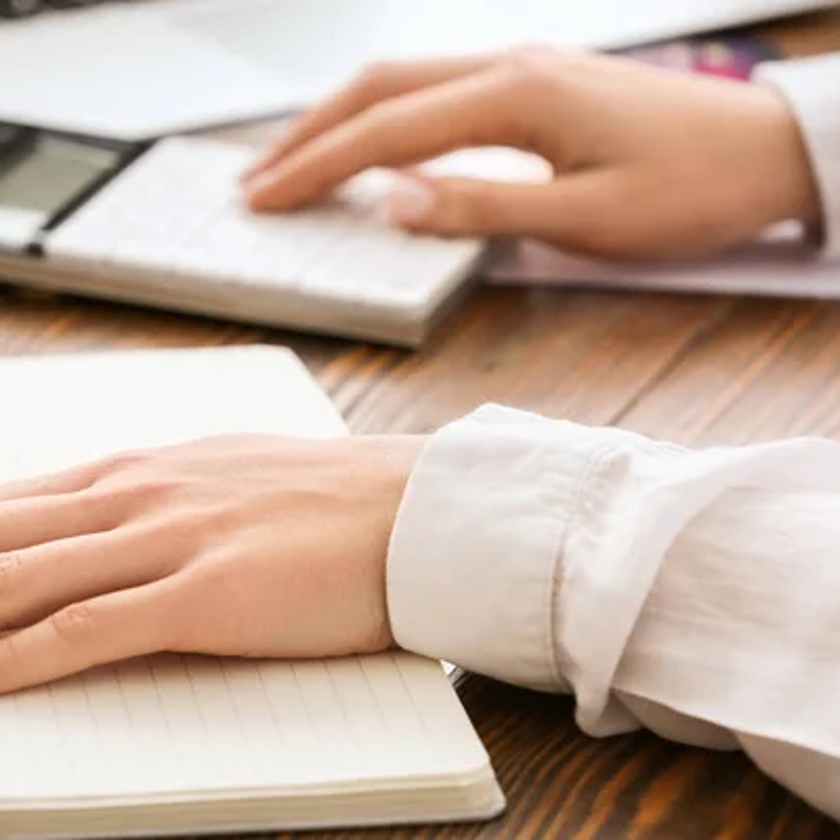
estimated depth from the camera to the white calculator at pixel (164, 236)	89.1 cm
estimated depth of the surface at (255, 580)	71.0 cm
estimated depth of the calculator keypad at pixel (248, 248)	88.8 cm
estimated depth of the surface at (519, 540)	71.0 cm
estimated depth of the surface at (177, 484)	73.7 cm
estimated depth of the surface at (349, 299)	86.2 cm
